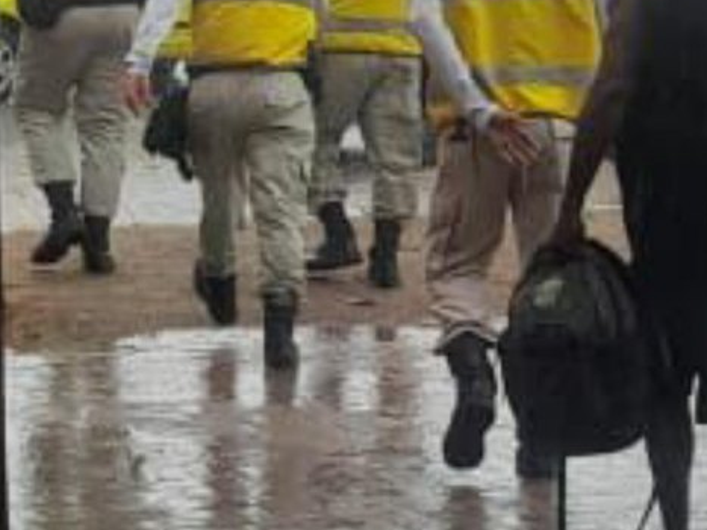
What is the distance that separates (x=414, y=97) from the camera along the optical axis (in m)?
12.2

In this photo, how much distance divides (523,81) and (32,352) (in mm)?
3190

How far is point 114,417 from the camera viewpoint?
8978mm

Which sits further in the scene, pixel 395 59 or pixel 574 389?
pixel 395 59

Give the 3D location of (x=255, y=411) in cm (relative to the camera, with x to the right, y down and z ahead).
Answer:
(-35, 52, 907)

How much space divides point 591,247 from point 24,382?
3.61 metres

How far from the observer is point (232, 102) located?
10.0 metres

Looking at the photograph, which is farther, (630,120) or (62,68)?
(62,68)

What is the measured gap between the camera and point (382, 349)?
10482 millimetres

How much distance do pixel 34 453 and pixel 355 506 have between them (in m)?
1.29

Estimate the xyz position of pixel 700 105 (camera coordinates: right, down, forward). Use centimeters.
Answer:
(88, -41, 649)

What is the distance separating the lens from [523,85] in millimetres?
7872

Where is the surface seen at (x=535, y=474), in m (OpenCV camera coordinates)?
(0.56, 0.64, 7.86)

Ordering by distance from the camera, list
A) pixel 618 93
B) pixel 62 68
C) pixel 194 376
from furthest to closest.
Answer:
pixel 62 68 > pixel 194 376 > pixel 618 93

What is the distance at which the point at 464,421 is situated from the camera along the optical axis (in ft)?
25.8

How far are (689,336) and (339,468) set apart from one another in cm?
180

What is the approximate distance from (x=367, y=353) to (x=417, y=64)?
7.65 feet

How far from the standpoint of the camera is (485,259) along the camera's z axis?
7953 millimetres

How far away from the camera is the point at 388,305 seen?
1164cm

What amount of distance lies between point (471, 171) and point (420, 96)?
4248 mm

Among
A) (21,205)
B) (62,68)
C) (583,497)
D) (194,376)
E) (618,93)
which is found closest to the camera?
(618,93)

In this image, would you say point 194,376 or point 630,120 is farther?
point 194,376

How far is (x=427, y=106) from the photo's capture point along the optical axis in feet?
27.0
